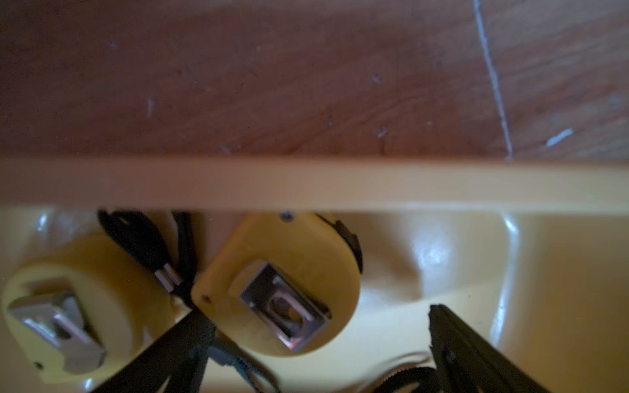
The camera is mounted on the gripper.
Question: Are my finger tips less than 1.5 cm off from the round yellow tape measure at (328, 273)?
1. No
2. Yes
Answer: 1

